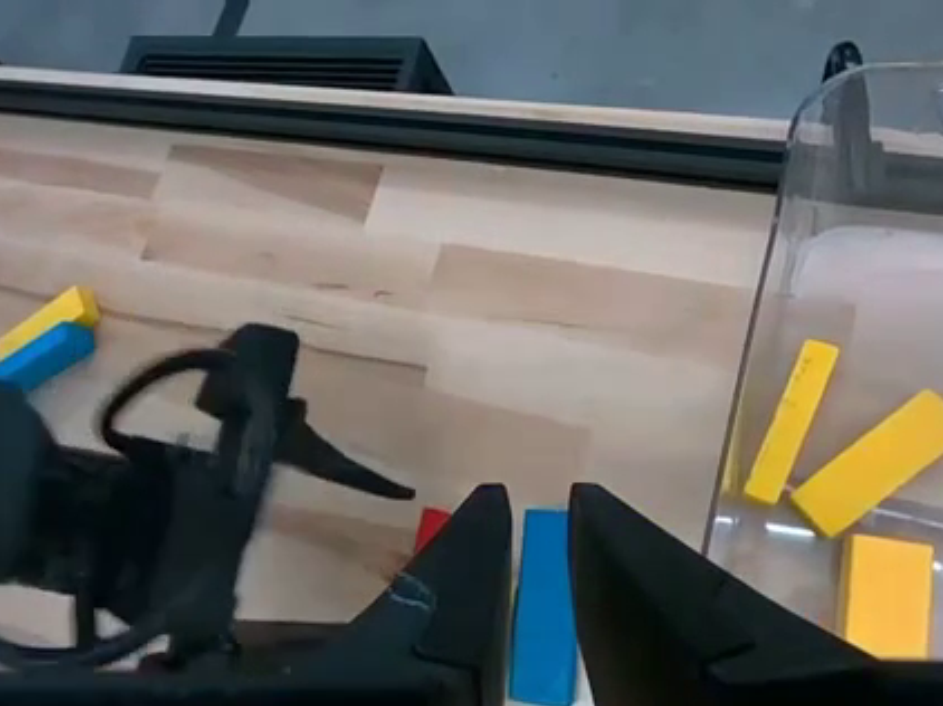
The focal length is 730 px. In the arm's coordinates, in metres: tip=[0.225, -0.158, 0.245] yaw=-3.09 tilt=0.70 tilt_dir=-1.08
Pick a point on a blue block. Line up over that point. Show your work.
Blue block: pixel (544, 624)
Spot straight below the gripper: (690, 569)
Offset right in the image ≈ -0.067 m
Offset up in the image ≈ -0.026 m
Image right, in the arm's axes = (cos(yaw), sin(yaw)) = (cos(-3.09), sin(-3.09)) = (-0.999, -0.052)
Image up, in the arm's axes = (-sin(yaw), cos(yaw)) = (0.052, -0.999)
Move = offset right × image right + offset up × image up = -0.067 × (-0.999, -0.052) + (-0.026) × (0.052, -0.999) = (0.066, 0.029) m
New position = tip + move = (0.225, -0.158) + (0.066, 0.029) = (0.291, -0.129) m
Length of the move = √(0.066² + 0.029²) = 0.072 m
Lined up before the move (within 0.02 m)? 0.072 ≥ 0.02, so no
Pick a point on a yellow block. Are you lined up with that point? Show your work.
Yellow block: pixel (917, 434)
Spot straight below the gripper: (690, 569)
Offset right in the image ≈ 0.100 m
Offset up in the image ≈ 0.055 m
Image right, in the arm's axes = (cos(yaw), sin(yaw)) = (cos(-3.09), sin(-3.09)) = (-0.999, -0.052)
Image up, in the arm's axes = (-sin(yaw), cos(yaw)) = (0.052, -0.999)
Move = offset right × image right + offset up × image up = 0.100 × (-0.999, -0.052) + 0.055 × (0.052, -0.999) = (-0.097, -0.060) m
New position = tip + move = (0.225, -0.158) + (-0.097, -0.060) = (0.128, -0.218) m
Length of the move = √((-0.097)² + (-0.060)²) = 0.114 m
Lined up (within 0.02 m)? 0.114 ≥ 0.02, so no
